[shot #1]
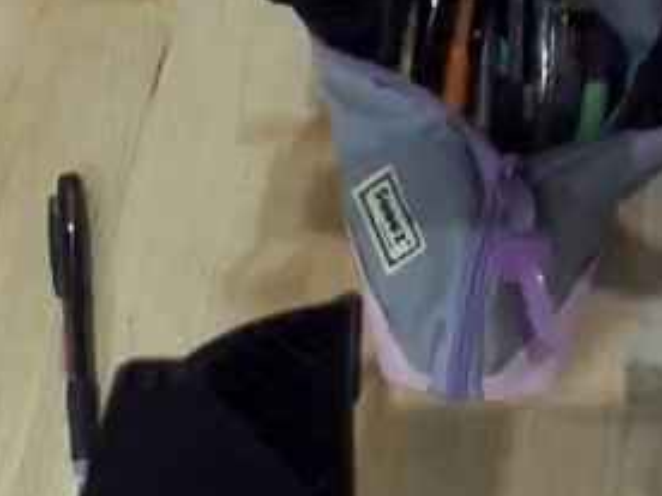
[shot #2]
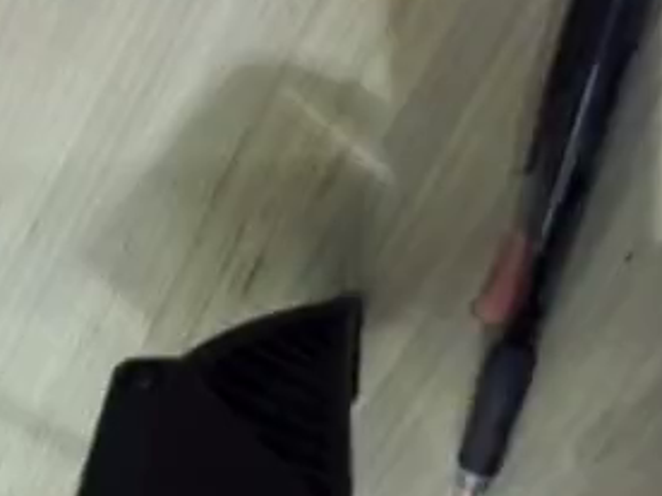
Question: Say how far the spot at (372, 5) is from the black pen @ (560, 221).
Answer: About 6.1 cm

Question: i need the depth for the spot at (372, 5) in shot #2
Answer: About 18.4 cm

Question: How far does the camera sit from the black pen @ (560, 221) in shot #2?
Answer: About 19.0 cm

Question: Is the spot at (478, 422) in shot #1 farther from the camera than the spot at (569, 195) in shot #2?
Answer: Yes

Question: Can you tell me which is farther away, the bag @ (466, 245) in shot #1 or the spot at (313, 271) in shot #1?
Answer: The spot at (313, 271) in shot #1

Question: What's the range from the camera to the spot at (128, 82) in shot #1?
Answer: About 41.9 cm

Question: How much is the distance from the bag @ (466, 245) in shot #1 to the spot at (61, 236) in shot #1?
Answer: About 19.0 cm

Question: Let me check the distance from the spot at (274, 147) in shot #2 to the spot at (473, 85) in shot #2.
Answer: About 4.5 cm

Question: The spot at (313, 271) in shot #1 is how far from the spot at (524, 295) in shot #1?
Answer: About 10.8 cm

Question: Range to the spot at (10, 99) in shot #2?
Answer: About 19.2 cm

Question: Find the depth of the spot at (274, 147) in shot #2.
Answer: About 19.4 cm

